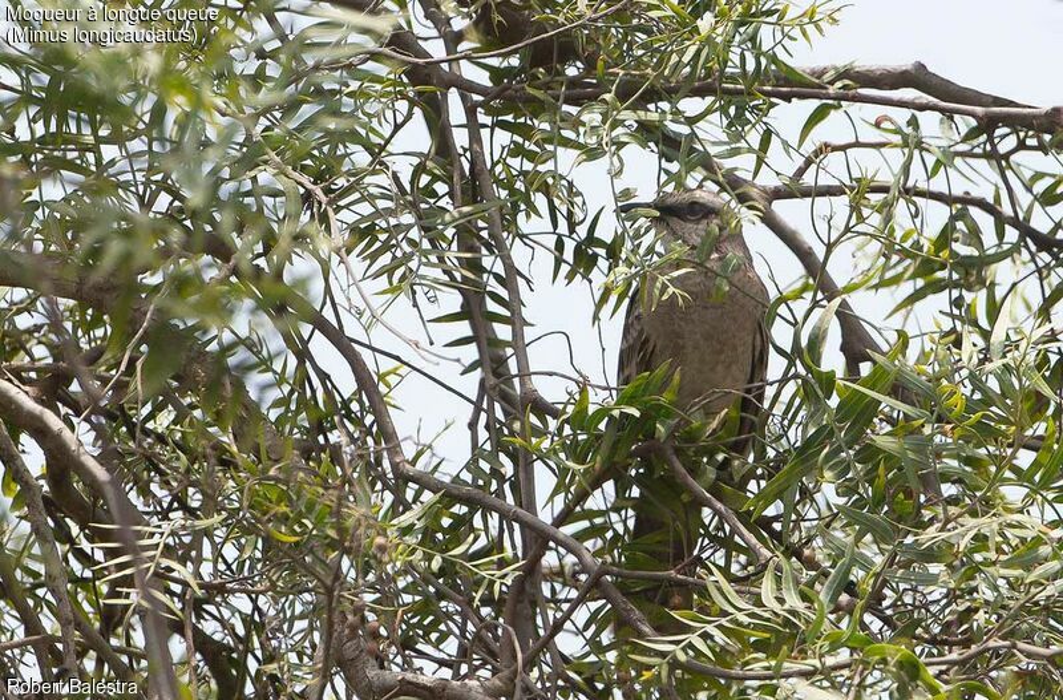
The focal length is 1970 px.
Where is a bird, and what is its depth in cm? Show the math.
Location: (700, 364)
Edges: (665, 627), (712, 193)
Size in the image = √((712 − 665)² + (627 − 193)²) = 437 px
Real size ≈ 23.5 cm
Distance from the camera = focal length × real size / size in the image = 1970 × 23.5 / 437 = 105.9 cm
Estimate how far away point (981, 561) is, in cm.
72.4
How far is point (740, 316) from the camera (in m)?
1.060
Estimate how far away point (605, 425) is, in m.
0.809
